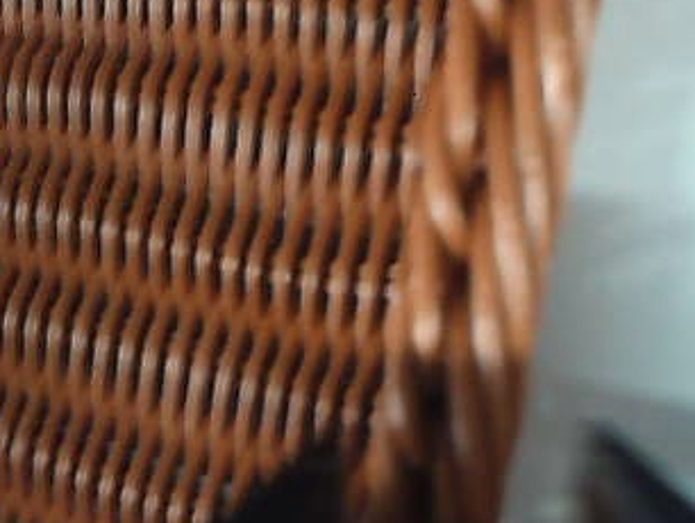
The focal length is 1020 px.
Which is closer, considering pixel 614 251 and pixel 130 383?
pixel 614 251

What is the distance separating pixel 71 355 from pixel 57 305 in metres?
0.010

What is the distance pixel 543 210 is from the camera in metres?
0.107

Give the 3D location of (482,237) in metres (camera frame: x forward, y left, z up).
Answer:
(0.108, -0.014, 0.003)

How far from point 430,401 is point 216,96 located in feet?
0.323

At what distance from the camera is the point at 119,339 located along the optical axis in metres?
0.201

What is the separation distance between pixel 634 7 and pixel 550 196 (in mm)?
70

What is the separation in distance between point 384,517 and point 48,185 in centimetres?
12.4

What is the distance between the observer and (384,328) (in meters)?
0.173

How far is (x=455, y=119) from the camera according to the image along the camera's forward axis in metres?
0.109

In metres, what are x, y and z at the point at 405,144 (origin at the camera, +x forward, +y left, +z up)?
(0.176, -0.010, 0.020)

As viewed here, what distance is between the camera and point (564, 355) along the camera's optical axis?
0.549 ft

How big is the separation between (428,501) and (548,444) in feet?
0.211

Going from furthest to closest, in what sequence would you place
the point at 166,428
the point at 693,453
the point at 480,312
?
the point at 166,428
the point at 693,453
the point at 480,312

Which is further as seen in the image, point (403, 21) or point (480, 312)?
point (403, 21)

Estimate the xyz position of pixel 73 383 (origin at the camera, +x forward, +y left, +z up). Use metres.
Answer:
(0.205, 0.052, -0.023)

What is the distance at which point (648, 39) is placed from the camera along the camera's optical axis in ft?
0.529

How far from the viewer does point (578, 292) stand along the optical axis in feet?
0.546

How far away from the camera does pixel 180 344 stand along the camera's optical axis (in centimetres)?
19.4

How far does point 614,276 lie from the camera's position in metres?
0.163

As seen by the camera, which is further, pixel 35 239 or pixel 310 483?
pixel 35 239

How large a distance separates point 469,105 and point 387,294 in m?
0.069

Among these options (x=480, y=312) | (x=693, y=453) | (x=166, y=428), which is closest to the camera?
(x=480, y=312)
